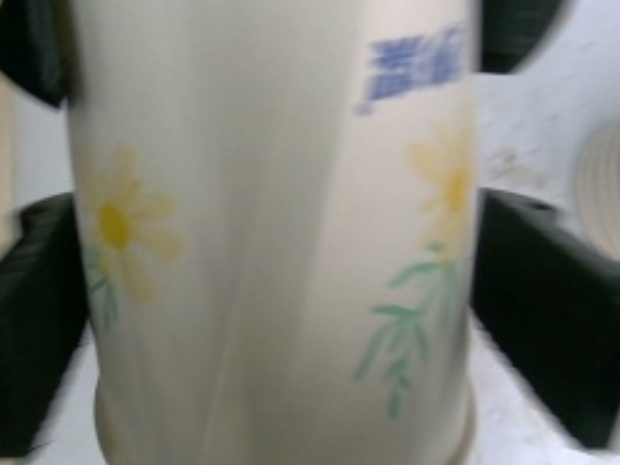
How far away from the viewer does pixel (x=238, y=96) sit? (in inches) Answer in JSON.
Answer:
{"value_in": 2.5}
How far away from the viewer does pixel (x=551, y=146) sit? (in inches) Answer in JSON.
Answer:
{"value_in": 8.5}
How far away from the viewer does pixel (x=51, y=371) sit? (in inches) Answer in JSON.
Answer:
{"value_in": 3.2}
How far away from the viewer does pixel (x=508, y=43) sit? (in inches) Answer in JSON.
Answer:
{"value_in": 3.2}
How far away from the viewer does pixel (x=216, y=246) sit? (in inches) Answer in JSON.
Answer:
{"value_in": 2.7}
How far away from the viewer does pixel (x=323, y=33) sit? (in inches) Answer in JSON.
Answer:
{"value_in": 2.4}
